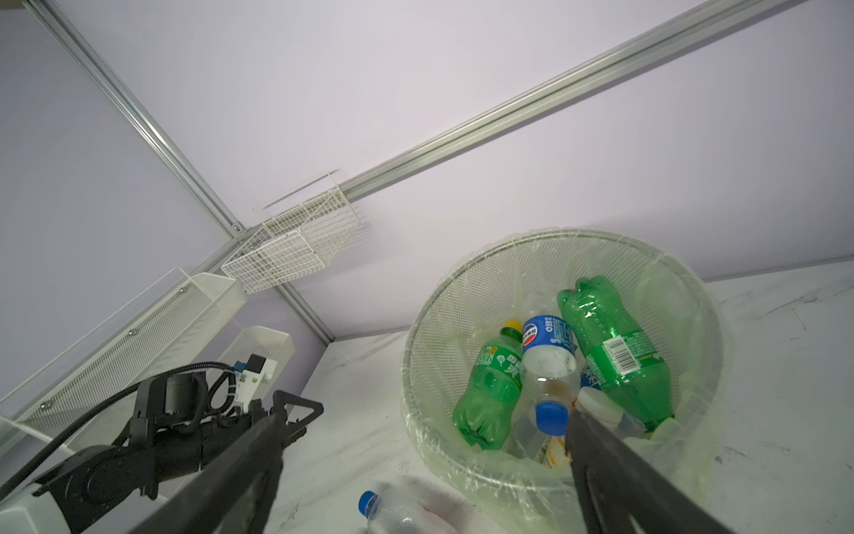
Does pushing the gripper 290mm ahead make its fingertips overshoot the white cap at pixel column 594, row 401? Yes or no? yes
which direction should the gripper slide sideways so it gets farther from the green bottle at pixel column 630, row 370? left
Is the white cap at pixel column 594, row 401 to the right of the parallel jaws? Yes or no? yes
